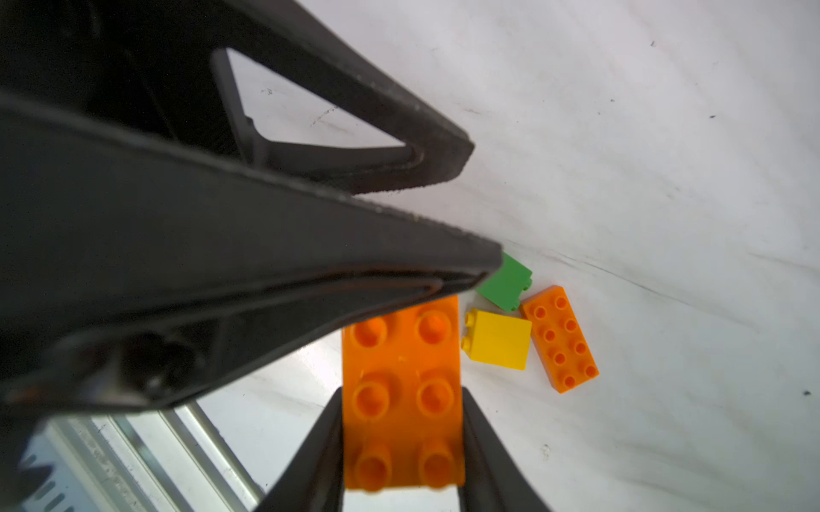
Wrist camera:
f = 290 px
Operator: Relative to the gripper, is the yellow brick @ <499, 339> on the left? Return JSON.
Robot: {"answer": false}
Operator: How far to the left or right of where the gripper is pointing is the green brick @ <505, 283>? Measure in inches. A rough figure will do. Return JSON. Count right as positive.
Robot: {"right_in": 3}
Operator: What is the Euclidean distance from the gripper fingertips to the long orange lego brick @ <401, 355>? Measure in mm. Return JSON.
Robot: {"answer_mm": 27}
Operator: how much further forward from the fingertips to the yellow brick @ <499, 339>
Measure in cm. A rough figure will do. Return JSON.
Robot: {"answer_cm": 9}
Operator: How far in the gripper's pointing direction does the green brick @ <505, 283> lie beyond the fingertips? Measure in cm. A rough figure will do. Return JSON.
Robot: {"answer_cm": 10}
